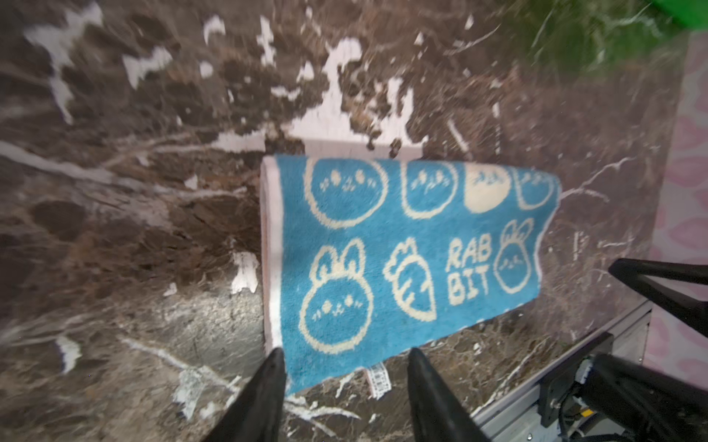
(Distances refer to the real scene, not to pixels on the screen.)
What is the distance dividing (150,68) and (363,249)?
13.5cm

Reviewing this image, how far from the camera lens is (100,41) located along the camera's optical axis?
103 mm

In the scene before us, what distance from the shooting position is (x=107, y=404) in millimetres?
122

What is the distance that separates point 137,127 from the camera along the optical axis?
0.112 metres

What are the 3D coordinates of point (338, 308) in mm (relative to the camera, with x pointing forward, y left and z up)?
(156, 4, -51)

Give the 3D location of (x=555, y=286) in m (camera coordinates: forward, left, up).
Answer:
(0.312, -0.267, -0.078)

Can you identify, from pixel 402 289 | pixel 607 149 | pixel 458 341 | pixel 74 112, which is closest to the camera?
pixel 74 112

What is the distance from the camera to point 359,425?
198 mm

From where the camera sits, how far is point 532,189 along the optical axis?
0.687 feet

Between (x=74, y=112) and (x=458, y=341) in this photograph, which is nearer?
(x=74, y=112)

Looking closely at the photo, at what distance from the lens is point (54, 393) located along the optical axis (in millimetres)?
112

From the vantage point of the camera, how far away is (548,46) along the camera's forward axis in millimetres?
234

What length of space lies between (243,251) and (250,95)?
0.078 m

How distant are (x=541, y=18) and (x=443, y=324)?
0.880 feet

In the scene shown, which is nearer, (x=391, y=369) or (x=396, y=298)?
(x=396, y=298)

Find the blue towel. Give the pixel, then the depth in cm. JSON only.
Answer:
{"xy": [402, 249], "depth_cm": 17.2}

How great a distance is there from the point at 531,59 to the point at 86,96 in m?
0.318

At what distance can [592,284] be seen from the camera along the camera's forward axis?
1.183 feet
